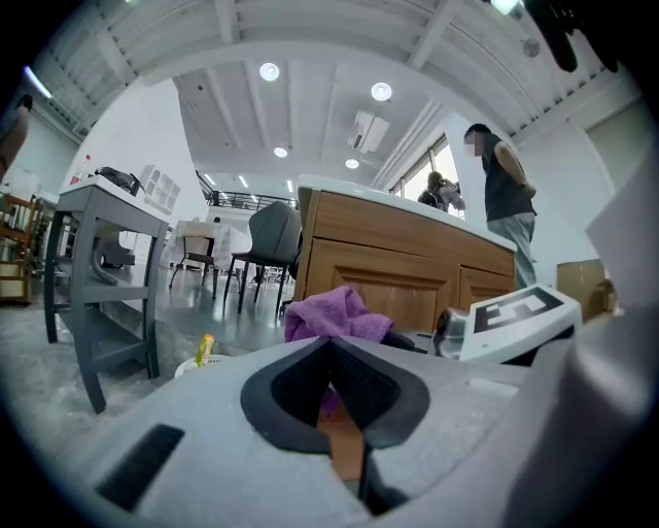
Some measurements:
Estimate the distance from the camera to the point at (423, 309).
0.23 meters
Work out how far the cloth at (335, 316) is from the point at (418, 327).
0.18 meters
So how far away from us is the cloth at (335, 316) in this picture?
0.13 meters
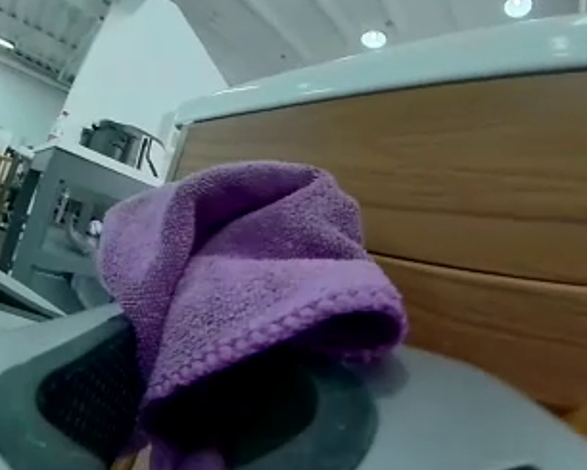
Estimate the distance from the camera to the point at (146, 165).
2.38 meters
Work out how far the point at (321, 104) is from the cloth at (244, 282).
0.11 meters
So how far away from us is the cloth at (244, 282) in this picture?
0.08 meters
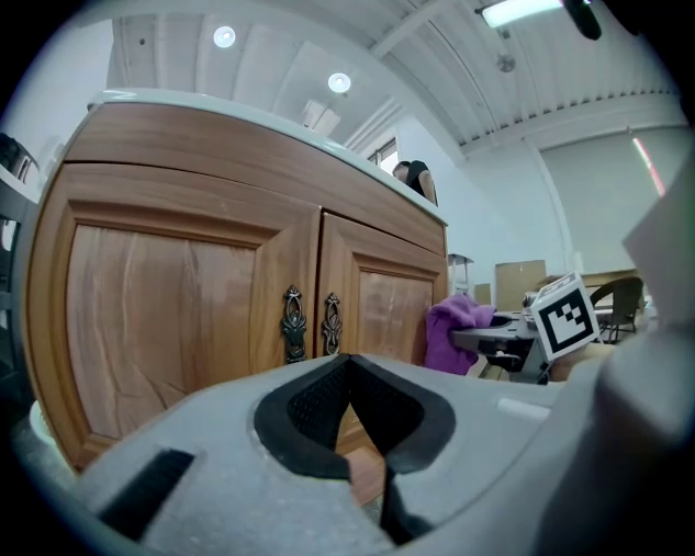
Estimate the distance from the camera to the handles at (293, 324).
0.13 meters
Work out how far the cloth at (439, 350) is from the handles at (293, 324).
0.22 meters
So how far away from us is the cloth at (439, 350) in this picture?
0.23 meters
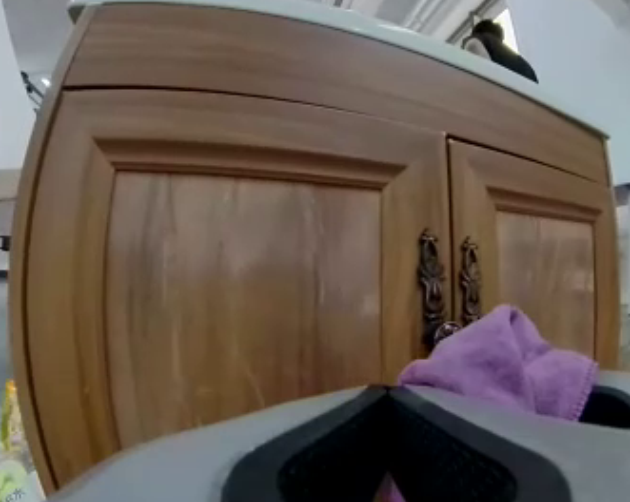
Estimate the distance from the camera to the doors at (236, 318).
0.17 meters
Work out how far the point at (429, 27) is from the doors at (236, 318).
5.68 meters
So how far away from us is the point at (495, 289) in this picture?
0.20 meters
